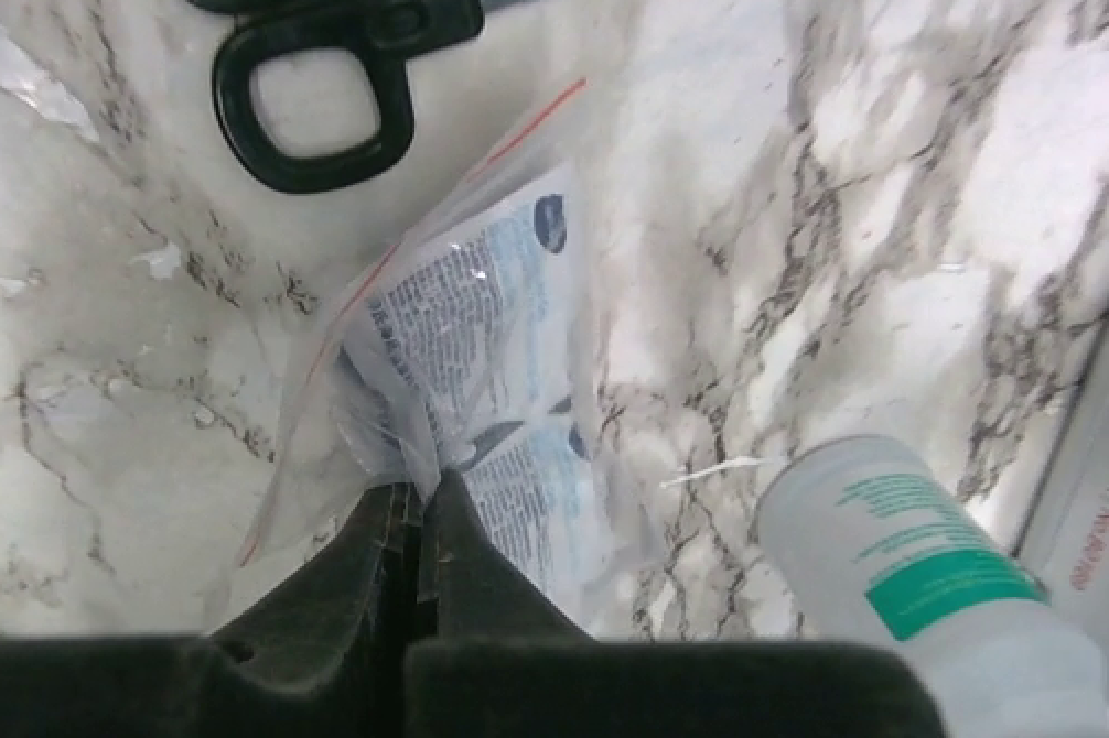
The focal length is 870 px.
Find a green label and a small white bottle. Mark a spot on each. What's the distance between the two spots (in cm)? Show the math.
Green label: pixel (949, 582), depth ~ 17.2 cm
Small white bottle: pixel (885, 565), depth ~ 18.1 cm
Offset across the image ~ 0.8 cm
Depth offset = 18.1 - 17.2 = 0.9 cm
Straight-line distance = sqrt(offset across the image**2 + depth offset**2) = sqrt(0.8**2 + 0.9**2) = 1.2 cm
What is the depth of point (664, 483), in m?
0.21
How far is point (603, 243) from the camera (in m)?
0.17
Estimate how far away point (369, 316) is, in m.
0.15
